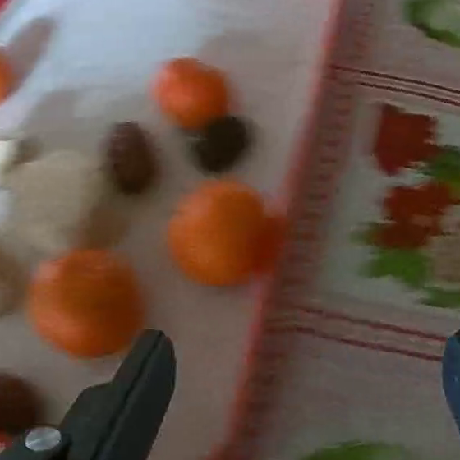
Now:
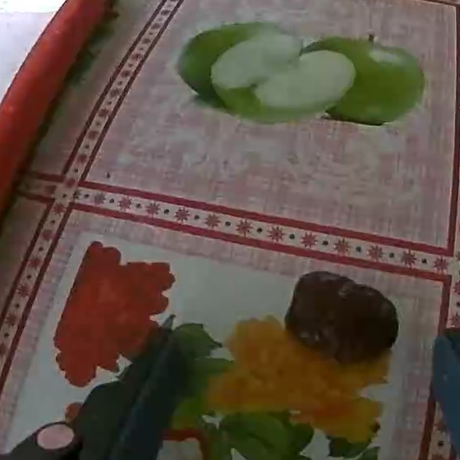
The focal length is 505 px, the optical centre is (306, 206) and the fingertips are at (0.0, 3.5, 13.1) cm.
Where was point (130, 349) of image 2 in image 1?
[419, 157]
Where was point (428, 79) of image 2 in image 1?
out of view
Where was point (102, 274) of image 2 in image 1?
[390, 118]
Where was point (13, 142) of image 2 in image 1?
[334, 40]
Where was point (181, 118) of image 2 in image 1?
[414, 42]
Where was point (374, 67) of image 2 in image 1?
out of view
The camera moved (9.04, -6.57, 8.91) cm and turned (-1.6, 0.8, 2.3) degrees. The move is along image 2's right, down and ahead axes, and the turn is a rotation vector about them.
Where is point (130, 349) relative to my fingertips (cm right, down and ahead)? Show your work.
Same point in image 1: (419, 157)
Lens distortion: noticeable, but triangulation still works here
With the camera's turn undone = (419, 157) rotated by (1.6, -0.8, -2.3) degrees = (410, 139)
Disparity in x = 410 − 130 = 280 px
Pixels from centre = 410 − 306 = 104 px
Depth = (focal length × move right − pixels from centre × move ahead) ÷ disparity = (505 × 9.04 − 104 × 8.91) ÷ 280 = (4565.2 − 926.64) ÷ 280 = 3638.56 ÷ 280 = 13.0 cm
Right of the camera ≈ -4.9 cm
Down from the camera ≈ 4.0 cm
Offset = (right, down, depth) − fingertips = (-4.9, 4.0, 13.0) − (0.0, 3.5, 13.1) = (-4.9, 0.5, -0.1) cm
Would the fingertips close on that exact spot? maybe
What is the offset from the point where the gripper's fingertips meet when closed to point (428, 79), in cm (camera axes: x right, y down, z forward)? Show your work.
Same point in image 1: out of view, so can't triangulate
Depth by eye ≈ 17.0 cm
Right of the camera ≈ 4.3 cm
Down from the camera ≈ -4.5 cm
Offset = (right, down, depth) − fingertips = (4.3, -4.5, 17.0) − (0.0, 3.5, 13.1) = (4.3, -8.0, 3.9) cm
Would the fingertips close on that exact spot? no
